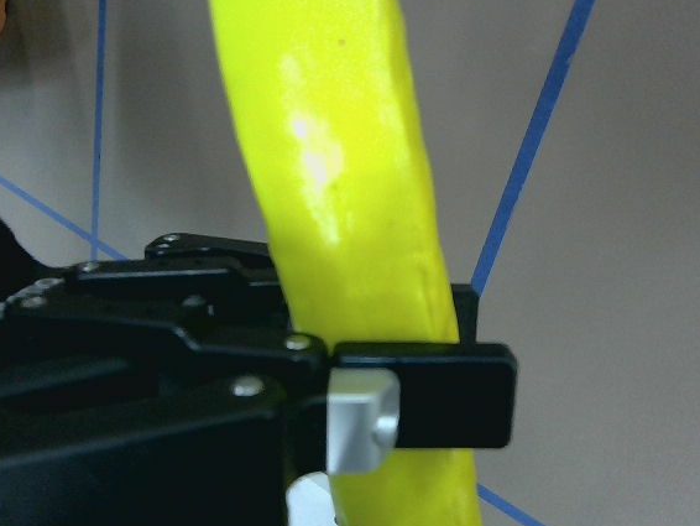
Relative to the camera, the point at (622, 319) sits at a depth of 32.4 centimeters.
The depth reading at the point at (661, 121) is 28.6 centimeters.
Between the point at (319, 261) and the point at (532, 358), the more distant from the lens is the point at (532, 358).
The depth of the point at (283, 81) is 10.5 centimeters.
